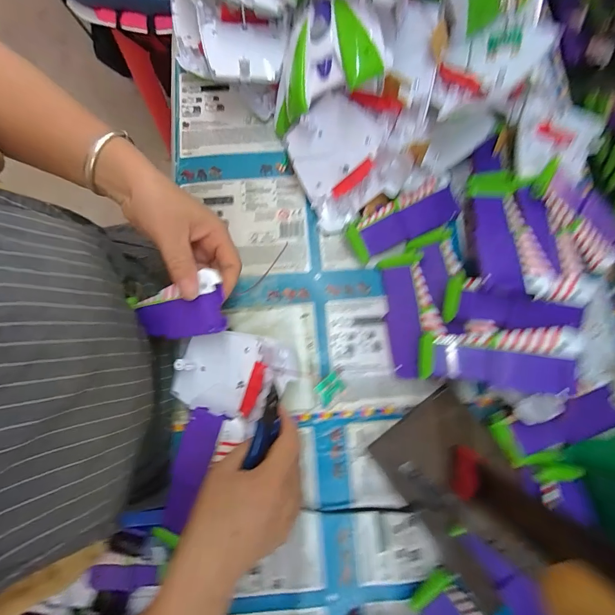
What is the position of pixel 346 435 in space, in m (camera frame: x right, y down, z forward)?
(0.037, 0.120, 0.302)

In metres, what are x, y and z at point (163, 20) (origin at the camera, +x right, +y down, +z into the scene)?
(-0.306, -0.612, 0.683)

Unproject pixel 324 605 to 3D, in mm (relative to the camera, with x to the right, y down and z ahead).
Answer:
(14, 256, 275)

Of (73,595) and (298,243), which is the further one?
(73,595)

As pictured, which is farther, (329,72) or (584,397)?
(584,397)

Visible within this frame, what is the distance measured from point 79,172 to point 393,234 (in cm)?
30.0

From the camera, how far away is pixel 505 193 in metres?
0.308

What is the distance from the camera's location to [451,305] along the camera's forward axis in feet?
0.935

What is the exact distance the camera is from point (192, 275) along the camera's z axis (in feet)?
0.848

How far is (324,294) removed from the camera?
1.080 feet

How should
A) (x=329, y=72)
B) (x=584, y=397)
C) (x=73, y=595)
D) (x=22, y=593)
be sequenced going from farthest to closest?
(x=73, y=595) > (x=584, y=397) > (x=329, y=72) > (x=22, y=593)

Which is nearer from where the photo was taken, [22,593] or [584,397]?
[22,593]

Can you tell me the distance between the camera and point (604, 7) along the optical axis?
378 mm

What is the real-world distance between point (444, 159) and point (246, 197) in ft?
0.677

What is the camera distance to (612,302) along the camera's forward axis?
32.3 centimetres

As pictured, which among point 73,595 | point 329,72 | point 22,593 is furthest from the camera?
point 73,595

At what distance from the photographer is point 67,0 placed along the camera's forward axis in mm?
673

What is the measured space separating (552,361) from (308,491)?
0.236 meters

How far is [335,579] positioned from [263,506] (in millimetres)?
118

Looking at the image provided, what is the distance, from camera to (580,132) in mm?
331

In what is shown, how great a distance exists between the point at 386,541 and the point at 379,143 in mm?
361

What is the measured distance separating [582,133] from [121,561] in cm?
77.6

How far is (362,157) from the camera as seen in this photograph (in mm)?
303
